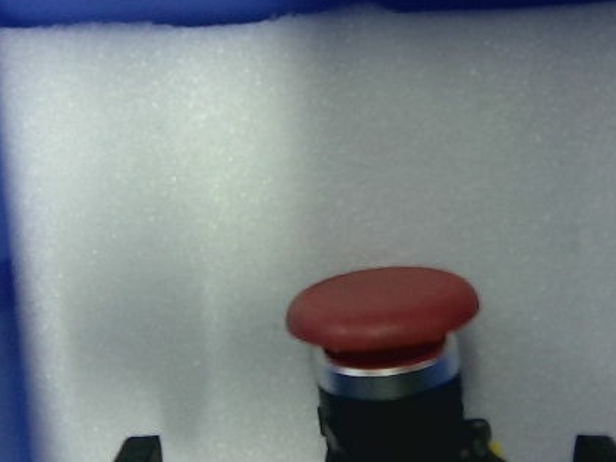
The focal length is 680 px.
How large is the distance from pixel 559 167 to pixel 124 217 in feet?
0.33

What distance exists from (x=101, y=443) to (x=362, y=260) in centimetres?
7.7

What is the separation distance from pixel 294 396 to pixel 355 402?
36 millimetres

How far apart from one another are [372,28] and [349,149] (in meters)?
0.03

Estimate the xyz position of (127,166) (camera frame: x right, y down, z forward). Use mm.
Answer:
(-41, -15, 158)

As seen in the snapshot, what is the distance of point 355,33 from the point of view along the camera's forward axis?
0.15 meters

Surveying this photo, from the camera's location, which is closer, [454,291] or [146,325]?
[454,291]

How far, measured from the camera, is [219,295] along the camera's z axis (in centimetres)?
16.1

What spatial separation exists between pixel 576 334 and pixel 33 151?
13.2 cm

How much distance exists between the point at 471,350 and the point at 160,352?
0.240 ft

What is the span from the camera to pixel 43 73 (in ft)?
0.51

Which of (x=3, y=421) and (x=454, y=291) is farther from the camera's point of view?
(x=3, y=421)

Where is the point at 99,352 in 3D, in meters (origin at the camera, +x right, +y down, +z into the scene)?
(-0.049, 0.029, 0.164)

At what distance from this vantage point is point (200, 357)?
6.43 inches

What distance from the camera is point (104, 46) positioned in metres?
0.15

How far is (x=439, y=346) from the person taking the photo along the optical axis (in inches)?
5.18

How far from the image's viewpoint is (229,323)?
16.2 centimetres

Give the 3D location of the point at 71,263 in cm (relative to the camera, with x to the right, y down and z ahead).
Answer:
(-5.5, 0.8, 16.1)

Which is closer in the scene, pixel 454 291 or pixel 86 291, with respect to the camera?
pixel 454 291

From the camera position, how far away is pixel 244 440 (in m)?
0.17

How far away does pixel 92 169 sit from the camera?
15.8 centimetres
